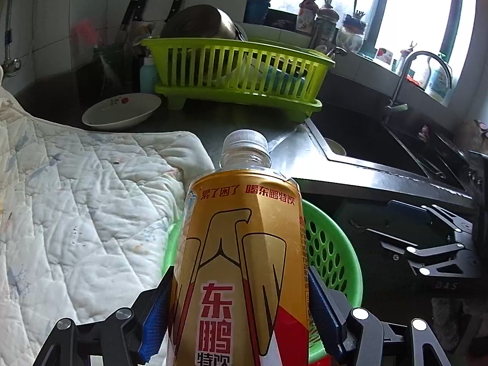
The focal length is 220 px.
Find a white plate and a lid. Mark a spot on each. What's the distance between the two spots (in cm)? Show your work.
White plate: at (124, 111), depth ≈ 42.8 cm
Lid: at (233, 139), depth ≈ 13.3 cm
Difference across the image ≈ 33.5 cm
Depth difference = 42.8 − 13.3 = 29.5 cm
Total distance = √(difference across the image² + depth difference²) = √(33.5² + 29.5²) = 44.6 cm
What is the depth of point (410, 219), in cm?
20.1
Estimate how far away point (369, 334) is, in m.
0.061
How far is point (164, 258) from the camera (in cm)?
23.6
